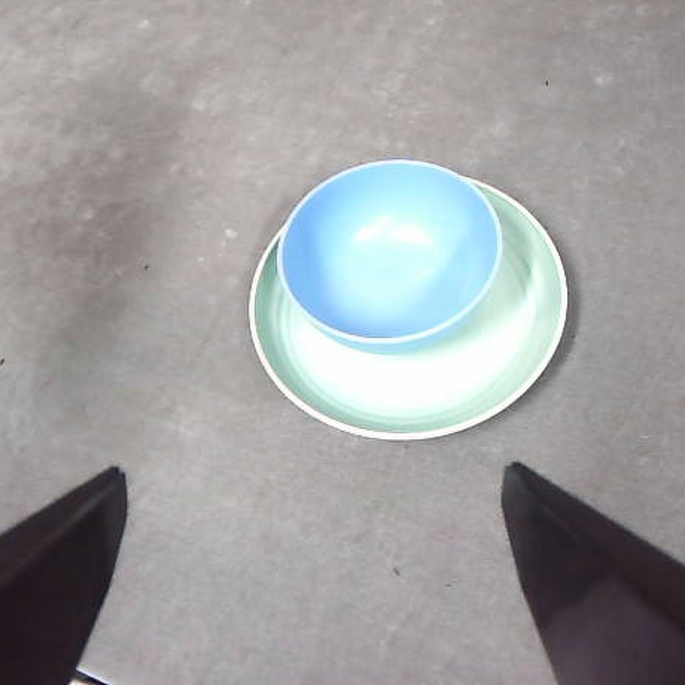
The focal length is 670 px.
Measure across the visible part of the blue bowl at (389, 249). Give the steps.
True size ≈ 13.3 cm
Edge pixels: (317, 325), (463, 178)
Size in the image = sqrt((463 - 317)^2 + (325 - 178)^2) = 207 px
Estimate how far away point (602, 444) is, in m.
0.386
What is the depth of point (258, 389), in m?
0.443
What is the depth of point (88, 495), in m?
0.108
